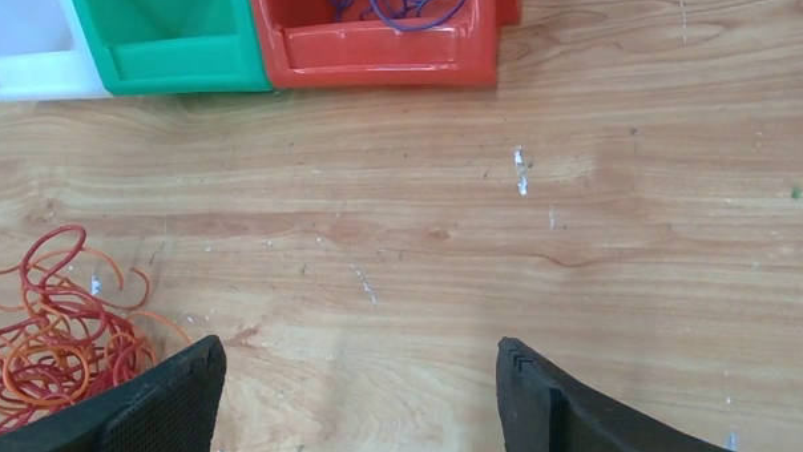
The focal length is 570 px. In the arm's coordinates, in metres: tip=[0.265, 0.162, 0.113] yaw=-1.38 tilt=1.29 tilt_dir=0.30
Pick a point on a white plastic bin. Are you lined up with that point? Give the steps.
White plastic bin: pixel (15, 24)
Where the gripper would land, going straight down: (459, 416)
Offset right in the image ≈ -0.293 m
Offset up in the image ≈ 0.283 m
Image right, in the arm's axes = (cos(yaw), sin(yaw)) = (cos(-1.38), sin(-1.38)) = (0.190, -0.982)
Image up, in the arm's axes = (-sin(yaw), cos(yaw)) = (0.982, 0.190)
Move = offset right × image right + offset up × image up = -0.293 × (0.190, -0.982) + 0.283 × (0.982, 0.190) = (0.222, 0.341) m
New position = tip + move = (0.265, 0.162) + (0.222, 0.341) = (0.487, 0.503) m
Distance to move = √(0.222² + 0.341²) = 0.407 m
Lined up (within 0.02 m)? 0.407 ≥ 0.02, so no
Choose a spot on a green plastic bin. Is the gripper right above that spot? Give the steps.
Green plastic bin: pixel (164, 13)
Where the gripper would land, going straight down: (459, 416)
Offset right in the image ≈ -0.173 m
Offset up in the image ≈ 0.264 m
Image right, in the arm's axes = (cos(yaw), sin(yaw)) = (cos(-1.38), sin(-1.38)) = (0.190, -0.982)
Image up, in the arm's axes = (-sin(yaw), cos(yaw)) = (0.982, 0.190)
Move = offset right × image right + offset up × image up = -0.173 × (0.190, -0.982) + 0.264 × (0.982, 0.190) = (0.226, 0.220) m
New position = tip + move = (0.265, 0.162) + (0.226, 0.220) = (0.491, 0.382) m
Distance to move = √(0.226² + 0.220²) = 0.315 m
Lined up (within 0.02 m)? 0.315 ≥ 0.02, so no
